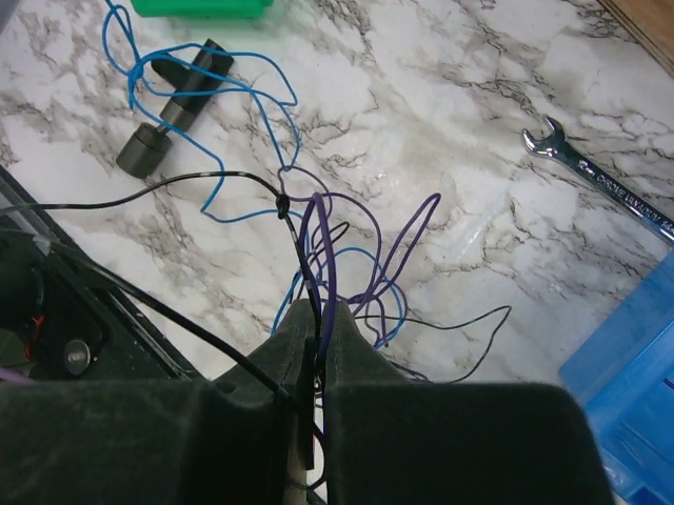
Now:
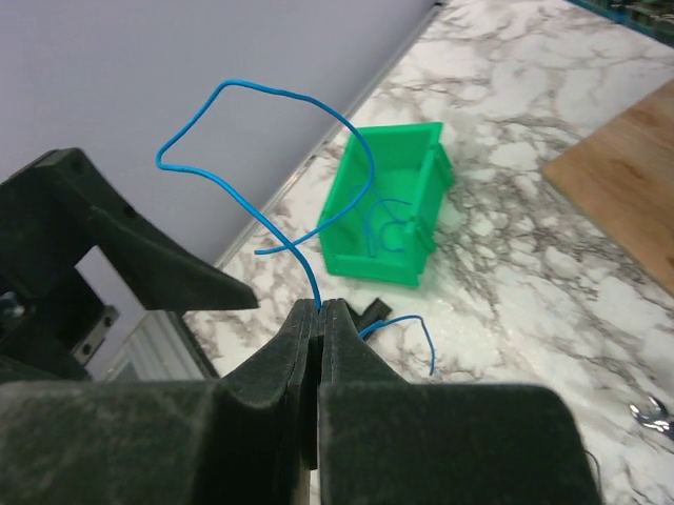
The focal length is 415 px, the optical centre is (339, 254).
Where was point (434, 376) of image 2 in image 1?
[291, 136]
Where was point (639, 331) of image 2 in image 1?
[542, 41]
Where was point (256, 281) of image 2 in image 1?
[49, 51]
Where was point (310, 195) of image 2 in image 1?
out of view
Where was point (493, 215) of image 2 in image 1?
out of view
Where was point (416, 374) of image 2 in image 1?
[268, 139]
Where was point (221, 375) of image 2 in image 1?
[23, 184]
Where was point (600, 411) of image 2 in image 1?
[488, 147]
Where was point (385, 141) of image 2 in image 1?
out of view
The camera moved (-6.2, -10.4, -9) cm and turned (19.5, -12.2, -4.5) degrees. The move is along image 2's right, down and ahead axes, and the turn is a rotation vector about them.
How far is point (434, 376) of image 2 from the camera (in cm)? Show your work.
Match in image 1: (291, 136)
Lens distortion: small
Corrected for the turn = (291, 136) rotated by (-19.5, 12.2, 4.5) degrees = (384, 281)
Disparity in y = 281 - 376 = -95 px
Pixels from centre = 281 - 254 = 27 px
Depth = (focal length * move down - pixels from centre * move ahead) / disparity = (415 * (-10.4) - 27 * (-9)) / (-95) = (-4316 - (-243)) / (-95) = -4073 / (-95) = 42.9 cm
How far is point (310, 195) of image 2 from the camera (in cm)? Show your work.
Match in image 1: out of view, so can't triangulate
Depth ~ 62.4 cm
